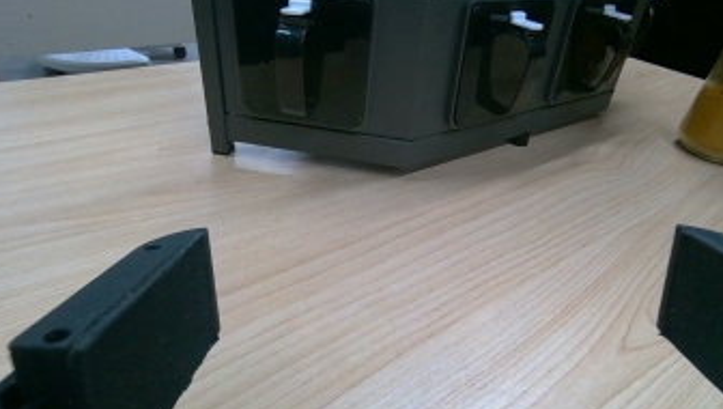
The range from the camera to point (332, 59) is 298mm.
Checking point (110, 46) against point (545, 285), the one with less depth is point (545, 285).
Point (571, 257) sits 267mm from the camera.
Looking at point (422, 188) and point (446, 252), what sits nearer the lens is point (446, 252).
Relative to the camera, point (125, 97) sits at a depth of 441mm.
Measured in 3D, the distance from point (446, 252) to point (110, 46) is 1532mm.
